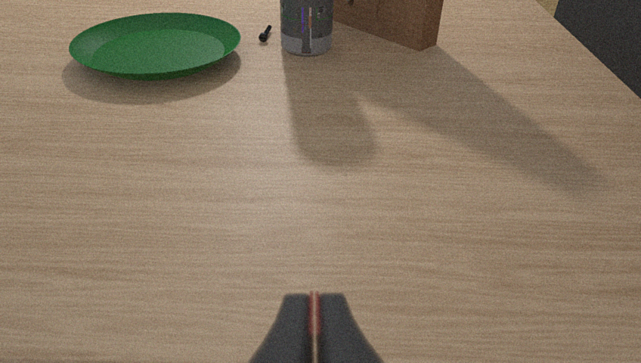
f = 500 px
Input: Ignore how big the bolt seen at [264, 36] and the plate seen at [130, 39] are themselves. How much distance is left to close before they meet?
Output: 0.025 m
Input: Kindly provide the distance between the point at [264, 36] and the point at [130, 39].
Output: 0.138 m
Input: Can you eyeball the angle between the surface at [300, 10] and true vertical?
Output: 0 degrees
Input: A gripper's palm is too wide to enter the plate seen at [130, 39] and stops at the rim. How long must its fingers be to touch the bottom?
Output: 0.013 m
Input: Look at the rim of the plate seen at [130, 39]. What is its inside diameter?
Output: 0.158 m
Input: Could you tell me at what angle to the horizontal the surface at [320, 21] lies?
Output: 90 degrees
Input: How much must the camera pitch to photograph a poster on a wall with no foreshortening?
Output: 36 degrees
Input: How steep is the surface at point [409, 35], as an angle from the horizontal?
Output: 90 degrees
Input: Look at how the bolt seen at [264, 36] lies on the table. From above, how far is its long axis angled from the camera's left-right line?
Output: 82 degrees
